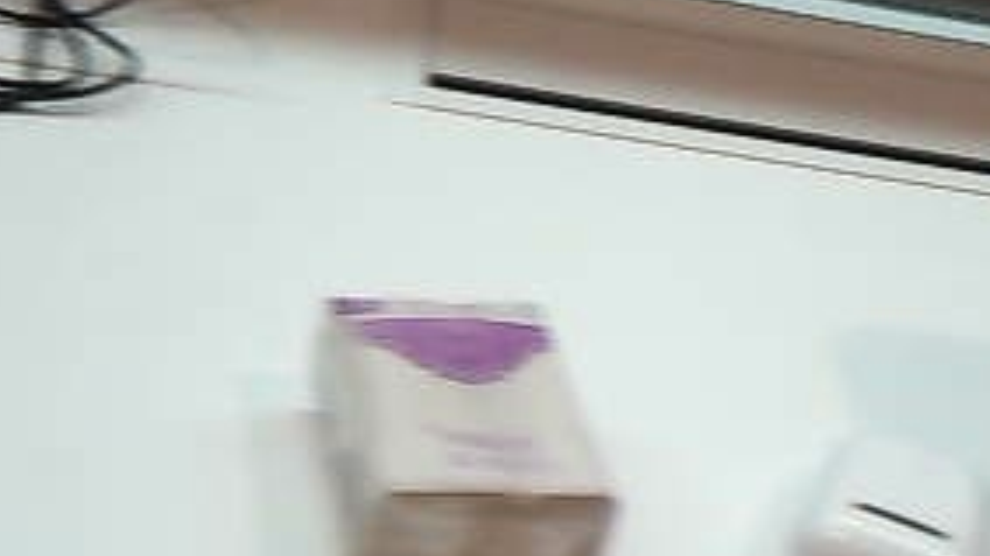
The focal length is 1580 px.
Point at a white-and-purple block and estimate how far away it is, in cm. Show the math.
Pixel: (456, 442)
Edges: (323, 449), (596, 449)
Size in the image = 596 - 323 = 273 px
Physical size ≈ 5.7 cm
Depth = focal length × physical size / size in the image = 1580 × 5.7 / 273 = 33.0 cm
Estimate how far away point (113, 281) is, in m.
0.40
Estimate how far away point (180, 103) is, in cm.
48.5
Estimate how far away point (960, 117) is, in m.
0.61
